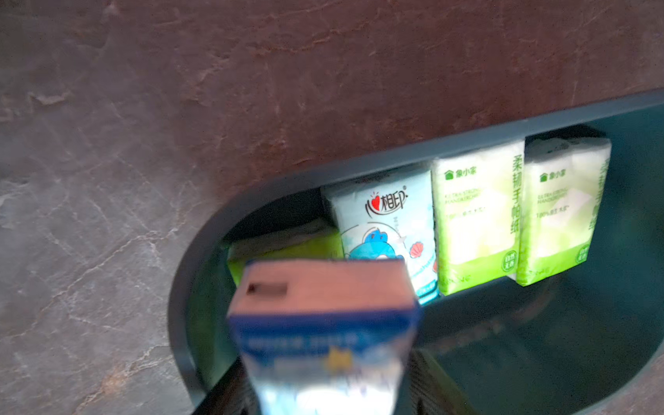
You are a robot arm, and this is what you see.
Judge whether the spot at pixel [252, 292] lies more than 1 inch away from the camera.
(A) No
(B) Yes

B

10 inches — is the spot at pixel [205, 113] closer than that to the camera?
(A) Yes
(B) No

A

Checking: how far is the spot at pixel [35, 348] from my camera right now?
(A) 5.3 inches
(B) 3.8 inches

A

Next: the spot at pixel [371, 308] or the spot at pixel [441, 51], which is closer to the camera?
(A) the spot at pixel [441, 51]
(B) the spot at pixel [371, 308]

B

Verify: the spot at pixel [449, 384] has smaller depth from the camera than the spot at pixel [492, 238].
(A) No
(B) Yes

B

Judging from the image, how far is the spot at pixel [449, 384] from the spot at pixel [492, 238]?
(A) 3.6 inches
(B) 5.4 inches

A

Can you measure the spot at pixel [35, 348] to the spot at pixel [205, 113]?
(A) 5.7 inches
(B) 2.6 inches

A

